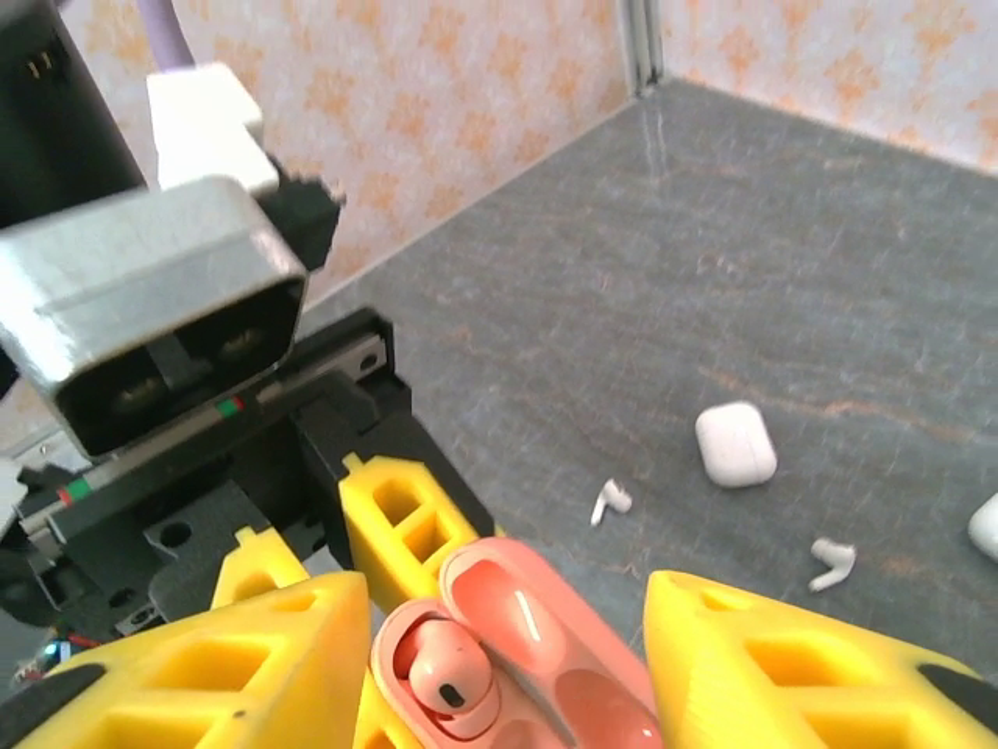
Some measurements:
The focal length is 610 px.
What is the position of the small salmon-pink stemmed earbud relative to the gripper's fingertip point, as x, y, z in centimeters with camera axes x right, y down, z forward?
(-1.2, 2.1, 2.3)
